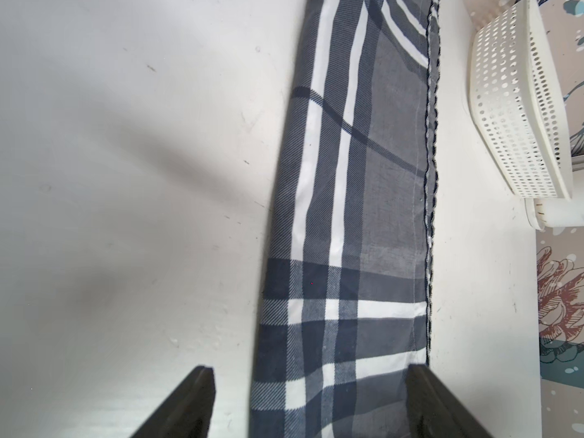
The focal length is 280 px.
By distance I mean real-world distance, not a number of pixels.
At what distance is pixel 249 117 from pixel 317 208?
0.237ft

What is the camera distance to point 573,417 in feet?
1.811

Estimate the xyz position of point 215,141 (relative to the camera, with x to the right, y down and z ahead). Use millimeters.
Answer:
(-42, -40, 159)

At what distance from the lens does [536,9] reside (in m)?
0.440

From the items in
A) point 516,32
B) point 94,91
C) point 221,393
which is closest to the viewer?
point 94,91

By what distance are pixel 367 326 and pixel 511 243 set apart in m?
0.486

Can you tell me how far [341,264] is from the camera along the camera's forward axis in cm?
20.4

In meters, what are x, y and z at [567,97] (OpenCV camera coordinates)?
(0.628, -0.259, 0.585)

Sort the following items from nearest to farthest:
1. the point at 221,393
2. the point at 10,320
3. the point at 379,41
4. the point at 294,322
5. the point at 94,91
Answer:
the point at 10,320, the point at 94,91, the point at 221,393, the point at 294,322, the point at 379,41

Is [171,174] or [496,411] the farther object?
[496,411]

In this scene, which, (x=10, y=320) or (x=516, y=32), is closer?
(x=10, y=320)

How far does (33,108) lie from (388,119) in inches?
10.01

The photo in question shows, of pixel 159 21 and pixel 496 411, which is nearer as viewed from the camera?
pixel 159 21

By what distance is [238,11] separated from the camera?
6.95 inches

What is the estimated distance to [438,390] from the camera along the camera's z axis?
0.076 m

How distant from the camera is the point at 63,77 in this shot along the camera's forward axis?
12.2 centimetres

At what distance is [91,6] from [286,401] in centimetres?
21.2

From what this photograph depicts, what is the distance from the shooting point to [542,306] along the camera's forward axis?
655mm

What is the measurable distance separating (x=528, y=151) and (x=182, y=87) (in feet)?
1.705

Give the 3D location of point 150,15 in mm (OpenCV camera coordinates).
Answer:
(-70, -96, 145)

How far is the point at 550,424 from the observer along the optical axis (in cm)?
57.3

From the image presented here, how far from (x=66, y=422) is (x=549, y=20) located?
78.0 cm

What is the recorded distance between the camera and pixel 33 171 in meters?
0.113
